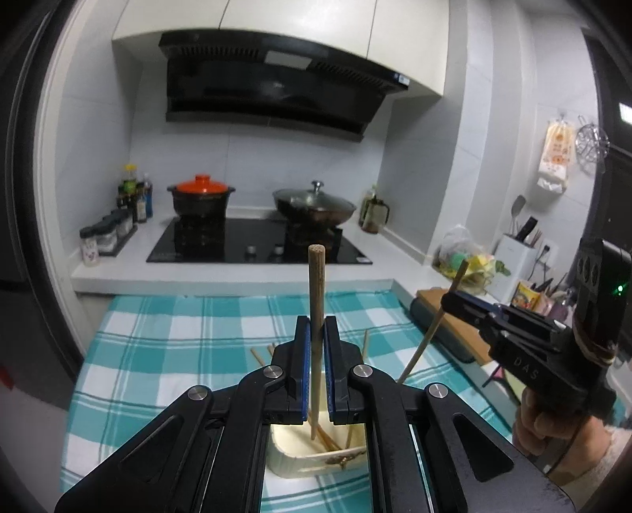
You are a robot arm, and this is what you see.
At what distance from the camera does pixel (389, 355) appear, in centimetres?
52.8 cm
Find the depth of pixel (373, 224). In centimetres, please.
119.7 cm
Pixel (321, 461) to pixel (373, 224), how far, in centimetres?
110.9 cm
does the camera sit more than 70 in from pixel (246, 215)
Nope
